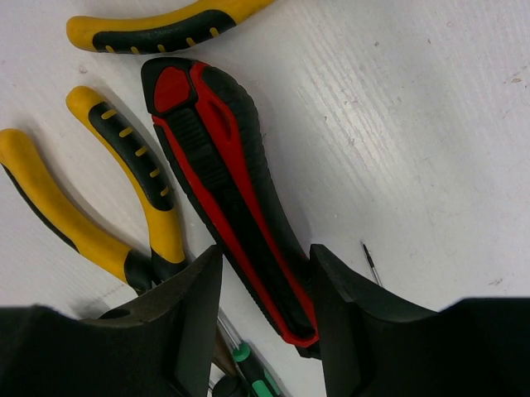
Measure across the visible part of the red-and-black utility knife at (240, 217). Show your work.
Actual size ≈ 13.0 cm
Edge pixels: (184, 58), (283, 338)
Size in the image = √((283 − 184)² + (338 − 58)²) = 297 px
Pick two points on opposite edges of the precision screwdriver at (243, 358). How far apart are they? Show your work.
Actual size ≈ 1.1 cm
Edge pixels: (236, 363), (253, 352)
Size in the image = √((253 − 236)² + (363 − 352)²) = 20 px
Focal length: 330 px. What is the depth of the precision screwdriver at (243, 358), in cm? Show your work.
Depth = focal length × actual size ÷ size in the image = 330 × 1.1 ÷ 20 = 18.2 cm
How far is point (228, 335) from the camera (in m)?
0.180
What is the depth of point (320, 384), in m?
0.197
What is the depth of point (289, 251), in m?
0.141
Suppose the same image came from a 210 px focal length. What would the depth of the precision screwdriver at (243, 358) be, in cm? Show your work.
Depth = focal length × actual size ÷ size in the image = 210 × 1.1 ÷ 20 = 11.6 cm
